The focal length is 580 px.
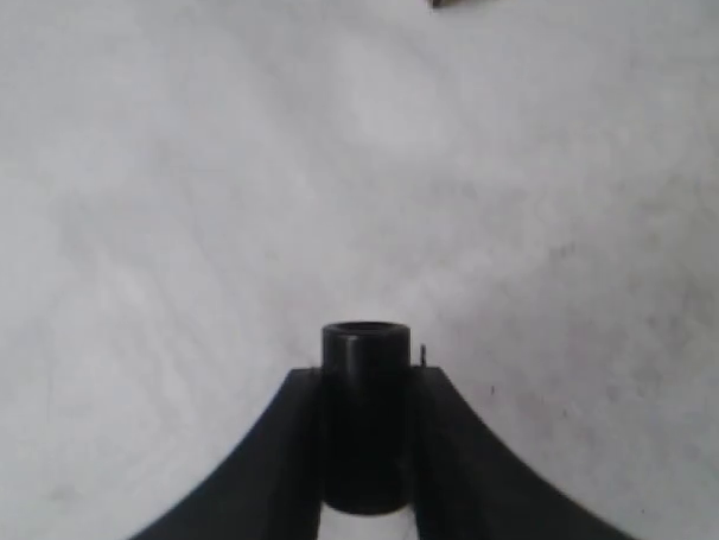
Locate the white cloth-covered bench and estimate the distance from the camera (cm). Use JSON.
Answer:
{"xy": [216, 164], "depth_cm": 22.6}

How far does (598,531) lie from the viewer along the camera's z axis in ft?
0.216

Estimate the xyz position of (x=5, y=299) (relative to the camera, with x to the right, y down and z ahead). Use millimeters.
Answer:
(-130, 11, 219)

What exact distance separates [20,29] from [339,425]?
21.0cm

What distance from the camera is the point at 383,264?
229 mm

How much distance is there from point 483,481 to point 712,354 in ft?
0.664

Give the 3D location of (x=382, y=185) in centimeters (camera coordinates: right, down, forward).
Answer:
(0.9, -3.3, 23.0)

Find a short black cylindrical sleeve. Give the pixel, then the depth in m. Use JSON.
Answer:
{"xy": [364, 450], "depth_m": 0.106}

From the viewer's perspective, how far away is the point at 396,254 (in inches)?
9.02

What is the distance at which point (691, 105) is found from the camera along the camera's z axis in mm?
240

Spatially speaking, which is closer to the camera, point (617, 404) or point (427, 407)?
point (427, 407)

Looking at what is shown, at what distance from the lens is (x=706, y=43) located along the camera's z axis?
0.793 ft

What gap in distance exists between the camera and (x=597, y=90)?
23.8 cm

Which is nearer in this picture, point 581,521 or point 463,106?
point 581,521

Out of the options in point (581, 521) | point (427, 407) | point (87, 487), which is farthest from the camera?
point (87, 487)

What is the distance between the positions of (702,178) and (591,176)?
0.152ft

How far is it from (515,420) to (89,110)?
0.663ft

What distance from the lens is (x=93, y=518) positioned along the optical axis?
0.217 metres

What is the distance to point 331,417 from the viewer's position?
109mm
